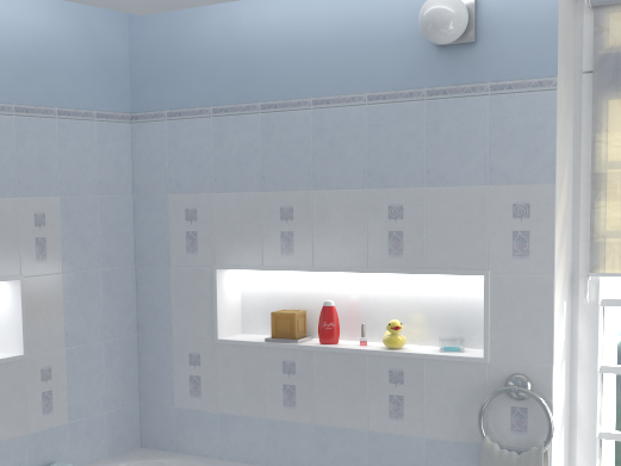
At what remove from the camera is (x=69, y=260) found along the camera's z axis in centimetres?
458

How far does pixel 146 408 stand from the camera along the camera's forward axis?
196 inches

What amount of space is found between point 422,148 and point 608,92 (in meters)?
0.69

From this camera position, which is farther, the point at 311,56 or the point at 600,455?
the point at 311,56

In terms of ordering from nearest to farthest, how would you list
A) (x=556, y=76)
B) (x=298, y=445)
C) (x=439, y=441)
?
1. (x=556, y=76)
2. (x=439, y=441)
3. (x=298, y=445)

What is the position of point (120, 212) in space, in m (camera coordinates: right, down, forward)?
(-0.88, -0.10, 4.89)

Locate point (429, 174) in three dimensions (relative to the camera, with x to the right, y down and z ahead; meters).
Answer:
(0.46, -0.22, 4.22)

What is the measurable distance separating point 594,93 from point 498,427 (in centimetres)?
129

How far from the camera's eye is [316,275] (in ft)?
15.5

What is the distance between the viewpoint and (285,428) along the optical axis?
4596 mm

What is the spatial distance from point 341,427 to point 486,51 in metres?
1.62

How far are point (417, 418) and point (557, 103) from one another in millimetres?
1327

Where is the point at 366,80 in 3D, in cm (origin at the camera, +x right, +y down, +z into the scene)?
(22, -61, 434)

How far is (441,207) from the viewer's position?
13.8 feet

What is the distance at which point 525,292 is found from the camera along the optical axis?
4049 mm

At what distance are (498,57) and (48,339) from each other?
2157 mm

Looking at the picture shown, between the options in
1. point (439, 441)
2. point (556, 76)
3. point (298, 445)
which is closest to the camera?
point (556, 76)

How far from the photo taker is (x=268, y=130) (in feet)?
15.0

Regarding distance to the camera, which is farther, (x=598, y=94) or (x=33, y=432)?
(x=33, y=432)

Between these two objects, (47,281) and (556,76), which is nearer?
(556,76)

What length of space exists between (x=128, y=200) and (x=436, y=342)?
62.3 inches

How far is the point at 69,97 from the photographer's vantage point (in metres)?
4.59

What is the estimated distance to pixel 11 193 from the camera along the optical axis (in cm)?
428
